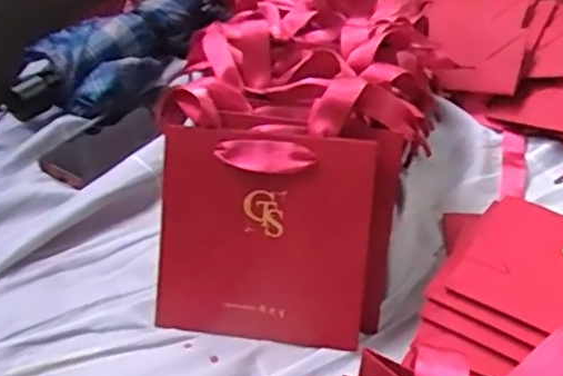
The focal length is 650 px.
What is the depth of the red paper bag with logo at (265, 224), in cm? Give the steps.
Endpoints: (298, 137), (298, 345)
Actual span ≈ 13.8 cm
Apparent span = 345 - 137 = 208 px
Distance = focal length · actual span / apparent span = 650 · 13.8 / 208 = 43.1 cm
